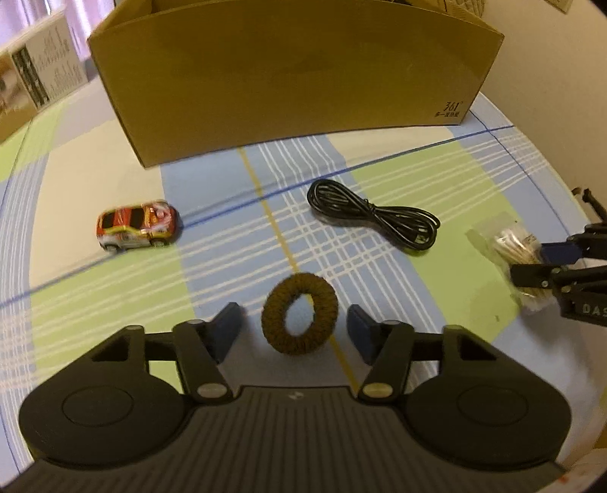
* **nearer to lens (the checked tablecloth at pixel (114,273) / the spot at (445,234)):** checked tablecloth at pixel (114,273)
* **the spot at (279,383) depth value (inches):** 5.7
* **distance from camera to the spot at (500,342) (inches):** 6.2
